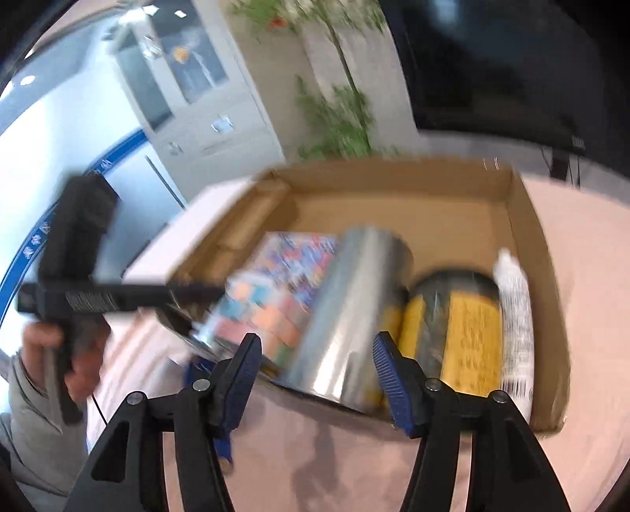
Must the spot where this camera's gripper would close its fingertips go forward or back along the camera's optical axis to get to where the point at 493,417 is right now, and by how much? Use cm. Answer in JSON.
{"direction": "back", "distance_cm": 8.0}

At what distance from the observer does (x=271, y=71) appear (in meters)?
0.666

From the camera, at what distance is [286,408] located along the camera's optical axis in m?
0.208

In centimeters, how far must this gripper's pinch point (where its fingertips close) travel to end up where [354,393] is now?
5.1

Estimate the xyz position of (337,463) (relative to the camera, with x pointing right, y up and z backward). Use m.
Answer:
(0.017, -0.168, -0.156)

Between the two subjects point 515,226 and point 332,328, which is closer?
point 332,328

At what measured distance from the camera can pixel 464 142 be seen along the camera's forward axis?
2.406ft

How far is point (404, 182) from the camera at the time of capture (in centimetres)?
37.3

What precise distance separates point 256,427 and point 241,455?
3.6 cm

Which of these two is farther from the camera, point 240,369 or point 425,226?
point 425,226

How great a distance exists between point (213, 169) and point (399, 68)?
94.3 cm

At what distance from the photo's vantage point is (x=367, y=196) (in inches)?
16.68

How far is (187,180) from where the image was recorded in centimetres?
116.9

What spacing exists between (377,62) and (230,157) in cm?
74.7

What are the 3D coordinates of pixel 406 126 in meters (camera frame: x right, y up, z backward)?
(0.374, 0.589, -0.842)

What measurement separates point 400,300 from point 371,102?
99.3cm

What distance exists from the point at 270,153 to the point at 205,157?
39.1 centimetres

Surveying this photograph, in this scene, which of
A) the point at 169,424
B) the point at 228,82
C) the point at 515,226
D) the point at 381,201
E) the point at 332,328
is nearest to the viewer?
the point at 169,424

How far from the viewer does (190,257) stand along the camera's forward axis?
351 mm

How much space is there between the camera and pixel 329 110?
90.9 centimetres

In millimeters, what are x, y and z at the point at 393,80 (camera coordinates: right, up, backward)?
(300, 742, -715)

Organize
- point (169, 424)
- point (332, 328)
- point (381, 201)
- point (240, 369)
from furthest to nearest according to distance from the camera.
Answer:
1. point (381, 201)
2. point (332, 328)
3. point (240, 369)
4. point (169, 424)

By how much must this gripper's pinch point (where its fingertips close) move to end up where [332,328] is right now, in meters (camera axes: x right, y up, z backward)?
(0.009, -0.007, -0.037)

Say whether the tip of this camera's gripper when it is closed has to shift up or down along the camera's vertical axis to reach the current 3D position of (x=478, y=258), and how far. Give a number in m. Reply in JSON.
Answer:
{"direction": "up", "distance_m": 0.048}

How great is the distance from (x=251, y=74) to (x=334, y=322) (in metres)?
0.855

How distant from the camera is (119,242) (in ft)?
4.268

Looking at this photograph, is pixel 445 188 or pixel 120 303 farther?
pixel 445 188
